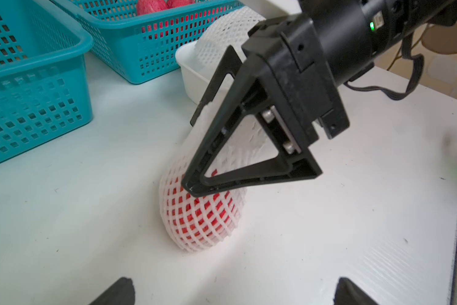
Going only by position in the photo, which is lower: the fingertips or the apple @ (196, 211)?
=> the fingertips
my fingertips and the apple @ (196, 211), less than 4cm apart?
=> no
